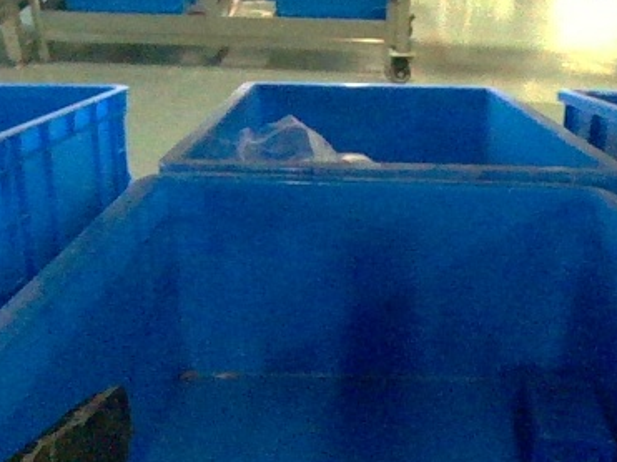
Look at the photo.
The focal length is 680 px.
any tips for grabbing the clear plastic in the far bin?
Pinch a raised fold gently and lift slowly, since thin plastic can slip or tear.
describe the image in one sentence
A view into a big open blue bin with more blue bins around it, some crumpled clear plastic in the one behind, and a wheeled metal frame in the background.
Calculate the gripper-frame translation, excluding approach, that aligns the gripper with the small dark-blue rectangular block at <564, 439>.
11.7 centimetres to the right, then 20.8 centimetres down
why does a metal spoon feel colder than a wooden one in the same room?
Metal conducts heat away from your hand faster than wood does.
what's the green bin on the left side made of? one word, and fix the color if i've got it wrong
Blue
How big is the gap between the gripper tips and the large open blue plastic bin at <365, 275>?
approx. 39.0 centimetres
